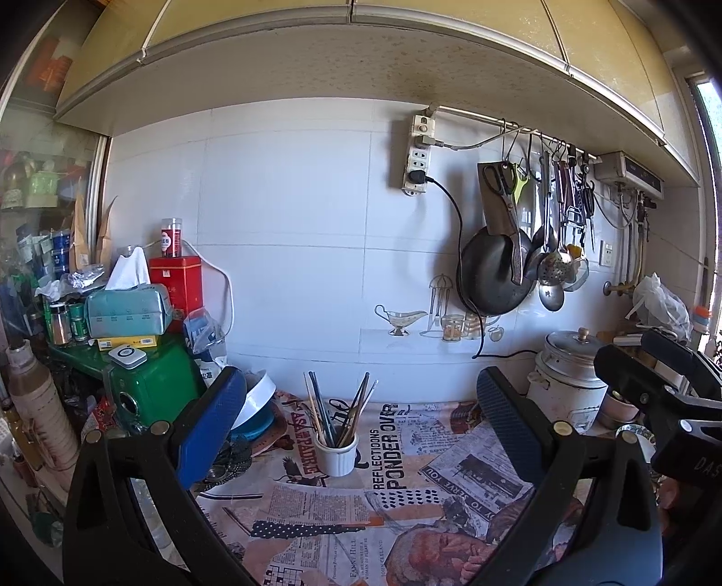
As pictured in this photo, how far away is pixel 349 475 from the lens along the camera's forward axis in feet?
1.666

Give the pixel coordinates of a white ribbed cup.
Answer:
(336,453)

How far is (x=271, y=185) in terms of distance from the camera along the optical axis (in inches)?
24.30

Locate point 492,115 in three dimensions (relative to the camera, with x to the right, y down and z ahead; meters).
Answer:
(0.341, -0.458, 0.561)

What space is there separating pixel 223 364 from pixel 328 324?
278 millimetres

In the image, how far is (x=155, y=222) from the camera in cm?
61.5

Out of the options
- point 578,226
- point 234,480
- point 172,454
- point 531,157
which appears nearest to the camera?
point 172,454

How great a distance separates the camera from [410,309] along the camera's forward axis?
689 mm

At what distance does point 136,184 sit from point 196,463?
90.1cm

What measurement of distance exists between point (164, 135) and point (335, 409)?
0.945 metres

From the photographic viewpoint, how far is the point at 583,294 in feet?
2.306

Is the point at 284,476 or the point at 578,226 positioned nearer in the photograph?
the point at 284,476

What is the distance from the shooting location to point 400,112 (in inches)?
23.25

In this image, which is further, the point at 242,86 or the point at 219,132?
the point at 219,132

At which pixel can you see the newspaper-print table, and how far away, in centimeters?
(406, 518), 39.1 centimeters

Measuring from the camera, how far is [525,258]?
23.29 inches

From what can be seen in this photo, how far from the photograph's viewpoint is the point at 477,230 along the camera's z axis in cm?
65.3

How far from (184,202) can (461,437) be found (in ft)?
3.213

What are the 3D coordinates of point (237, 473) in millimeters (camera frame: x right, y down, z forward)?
(-260, 385, 444)
